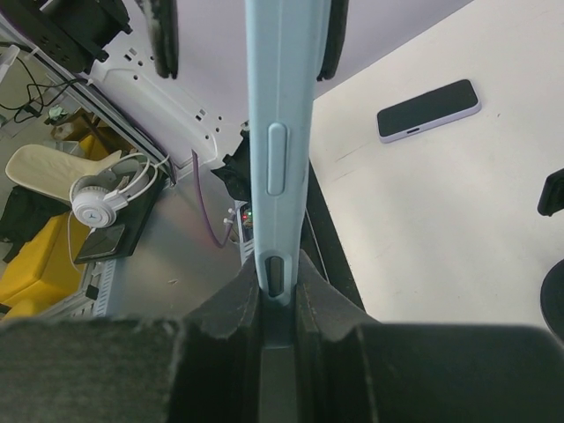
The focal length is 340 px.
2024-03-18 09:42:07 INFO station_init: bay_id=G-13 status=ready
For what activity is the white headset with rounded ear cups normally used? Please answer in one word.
Listening

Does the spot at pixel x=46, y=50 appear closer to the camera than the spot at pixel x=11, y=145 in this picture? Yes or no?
yes

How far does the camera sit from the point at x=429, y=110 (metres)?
0.527

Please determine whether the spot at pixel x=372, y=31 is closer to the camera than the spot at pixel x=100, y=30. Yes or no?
no

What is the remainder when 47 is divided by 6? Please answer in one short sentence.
The remainder is 5.

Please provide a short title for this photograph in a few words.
Gripper camera view of a workspace

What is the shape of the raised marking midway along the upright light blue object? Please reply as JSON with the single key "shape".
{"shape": "elongated oval"}

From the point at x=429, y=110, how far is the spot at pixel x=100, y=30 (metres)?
0.456

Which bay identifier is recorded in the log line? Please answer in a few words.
Bay G-13

